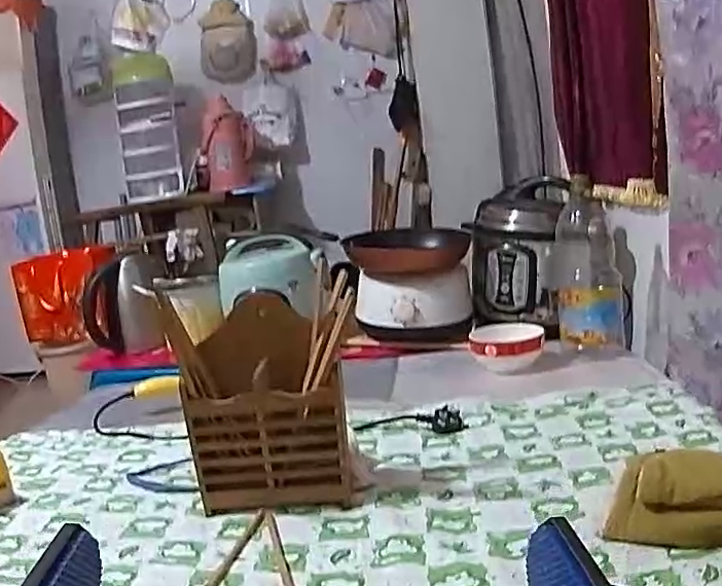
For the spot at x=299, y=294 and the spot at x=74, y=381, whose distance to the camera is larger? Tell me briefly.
The spot at x=74, y=381 is the farther one.
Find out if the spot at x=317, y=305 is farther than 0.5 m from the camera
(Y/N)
Y
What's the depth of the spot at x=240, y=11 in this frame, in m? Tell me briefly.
Roughly 2.54 m.
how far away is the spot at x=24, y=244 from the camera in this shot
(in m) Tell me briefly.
Its depth is about 2.50 m.
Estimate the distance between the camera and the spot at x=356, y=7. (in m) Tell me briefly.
Depth: 2.52 m.
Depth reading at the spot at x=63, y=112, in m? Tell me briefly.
The spot at x=63, y=112 sits about 2.65 m away.
